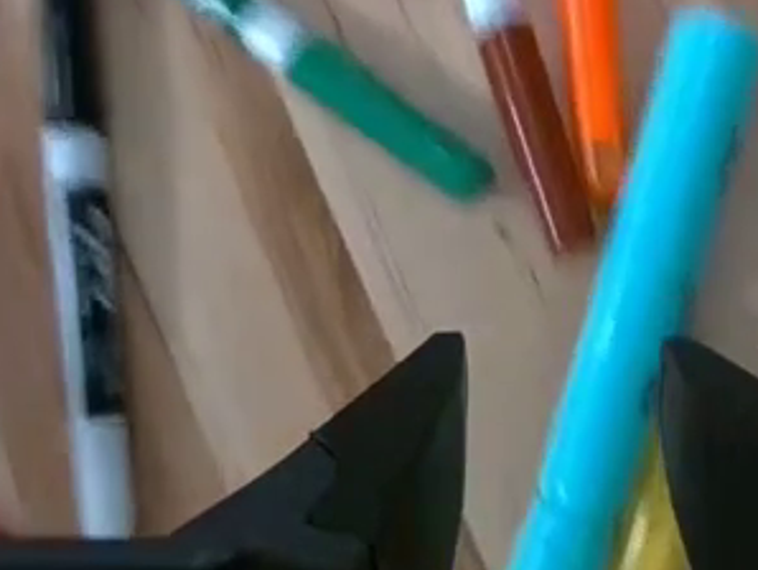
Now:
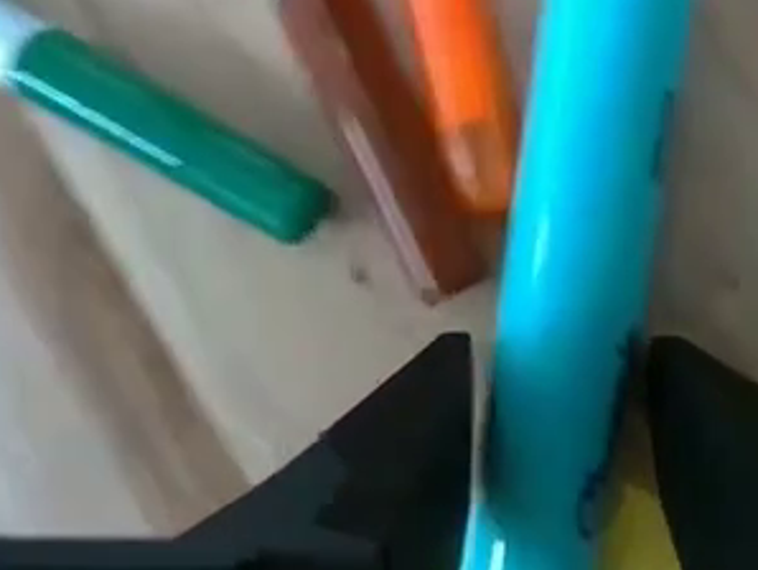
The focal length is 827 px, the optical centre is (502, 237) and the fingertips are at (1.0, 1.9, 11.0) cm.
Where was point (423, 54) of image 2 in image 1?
[573, 91]
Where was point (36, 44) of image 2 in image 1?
[293, 37]
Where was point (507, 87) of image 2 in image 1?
[626, 121]
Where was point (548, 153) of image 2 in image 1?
[646, 176]
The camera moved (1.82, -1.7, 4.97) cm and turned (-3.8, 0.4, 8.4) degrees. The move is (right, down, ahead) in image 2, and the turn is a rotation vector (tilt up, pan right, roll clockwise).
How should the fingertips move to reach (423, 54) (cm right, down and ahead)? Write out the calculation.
Same point in image 1: (573, 91)
Lens distortion: small
Without the rotation = (573, 91) rotated by (3.8, -0.4, -8.4) degrees = (542, 25)
Disparity in x = 542 − 423 = 119 px
Pixels from centre = 542 − 502 = 40 px
Depth = (focal length × move right − pixels from centre × move ahead) ÷ disparity = (827 × 1.82 − 40 × 4.97) ÷ 119 = (1505.14 − 198.8) ÷ 119 = 1306.34 ÷ 119 = 11.0 cm
Right of the camera = (x − centre x) × depth ÷ focal length = (423 − 502) × 11.0 ÷ 827 = -1.1 cm
Down from the camera = (y − centre y) × depth ÷ focal length = (54 − 237) × 11.0 ÷ 827 = -2.4 cm
From the fingertips = (right, down, depth) − fingertips = (-1.1, -2.4, 11.0) − (1.0, 1.9, 11.0) = (-2.1, -4.3, 0.0) cm
If I closed now, would that point be between the fingertips? no
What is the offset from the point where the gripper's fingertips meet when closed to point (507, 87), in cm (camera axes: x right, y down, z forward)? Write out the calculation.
Same point in image 1: (626, 121)
Lens distortion: small
Without the rotation = (626, 121) rotated by (3.8, -0.4, -8.4) degrees = (599, 48)
Disparity in x = 599 − 507 = 92 px
Pixels from centre = 599 − 502 = 97 px
Depth = (focal length × move right − pixels from centre × move ahead) ÷ disparity = (827 × 1.82 − 97 × 4.97) ÷ 92 = (1505.14 − 482.09) ÷ 92 = 1023.05 ÷ 92 = 11.1 cm
Right of the camera = (x − centre x) × depth ÷ focal length = (507 − 502) × 11.1 ÷ 827 = 0.1 cm
Down from the camera = (y − centre y) × depth ÷ focal length = (87 − 237) × 11.1 ÷ 827 = -2.0 cm
From the fingertips = (right, down, depth) − fingertips = (0.1, -2.0, 11.1) − (1.0, 1.9, 11.0) = (-0.9, -3.9, 0.1) cm
If I closed now, would that point be between the fingertips? no
